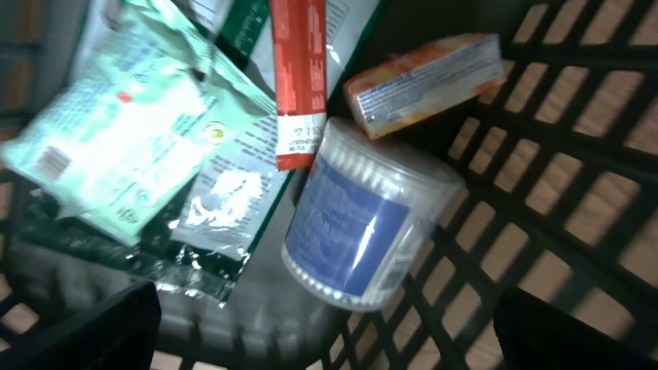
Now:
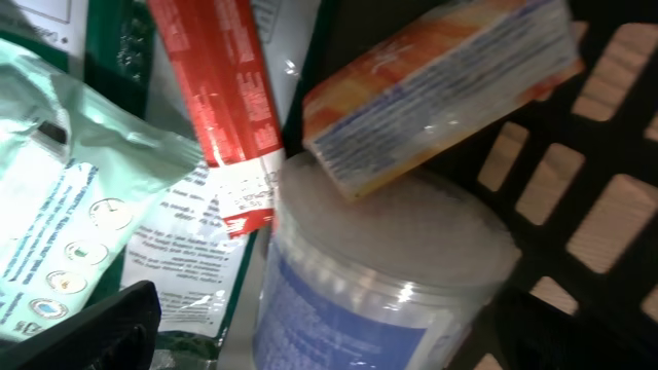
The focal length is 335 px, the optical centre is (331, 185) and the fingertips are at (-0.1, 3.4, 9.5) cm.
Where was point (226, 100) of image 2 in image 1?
[301, 73]
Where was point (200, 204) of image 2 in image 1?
[261, 144]
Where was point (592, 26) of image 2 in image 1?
[517, 63]
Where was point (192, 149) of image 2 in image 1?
[269, 103]
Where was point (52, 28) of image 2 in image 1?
[206, 14]
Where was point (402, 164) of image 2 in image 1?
[406, 119]
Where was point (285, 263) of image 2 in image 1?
[329, 167]
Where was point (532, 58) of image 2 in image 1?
[480, 69]
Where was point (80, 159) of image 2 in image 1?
[209, 92]
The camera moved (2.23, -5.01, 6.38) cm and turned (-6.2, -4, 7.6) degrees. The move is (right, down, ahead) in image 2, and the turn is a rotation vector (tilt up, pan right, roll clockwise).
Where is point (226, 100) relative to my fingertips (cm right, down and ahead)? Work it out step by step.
Match in image 1: (301, 73)
Lens distortion: small
Corrected for the turn = (301, 73) rotated by (6.2, 4, -7.6) degrees = (306, 36)
Shift in x = 306 - 226 = 80 px
Pixels from centre = 306 - 331 = -25 px
Depth = (focal length * move right - pixels from centre * move ahead) / shift = (335 * 2.23 - (-25) * 6.38) / 80 = (747.05 - (-159.5)) / 80 = 906.55 / 80 = 11.3 cm
Right of the camera = (x - centre x) * depth / focal length = (226 - 331) * 11.3 / 335 = -3.5 cm
Down from the camera = (y - centre y) * depth / focal length = (100 - 185) * 11.3 / 335 = -2.9 cm
Offset = (right, down, depth) - fingertips = (-3.5, -2.9, 11.3) - (-0.1, 3.4, 9.5) = (-3.4, -6.3, 1.8) cm
Is that point where the fingertips would close? no
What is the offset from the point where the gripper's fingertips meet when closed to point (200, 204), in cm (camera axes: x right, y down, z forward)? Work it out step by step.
Match in image 1: (261, 144)
Lens distortion: small
Corrected for the turn = (261, 144) rotated by (6.2, 4, -7.6) degrees = (277, 116)
Shift in y = 116 - 204 = -88 px
Pixels from centre = 116 - 185 = -69 px
Depth = (focal length * move down - pixels from centre * move ahead) / shift = (335 * (-5.01) - (-69) * 6.38) / (-88) = (-1678.35 - (-440.22)) / (-88) = -1238.13 / (-88) = 14.1 cm
Right of the camera = (x - centre x) * depth / focal length = (200 - 331) * 14.1 / 335 = -5.5 cm
Down from the camera = (y - centre y) * depth / focal length = (204 - 185) * 14.1 / 335 = 0.8 cm
Offset = (right, down, depth) - fingertips = (-5.5, 0.8, 14.1) - (-0.1, 3.4, 9.5) = (-5.4, -2.6, 4.6) cm
Is that point where the fingertips would close? no
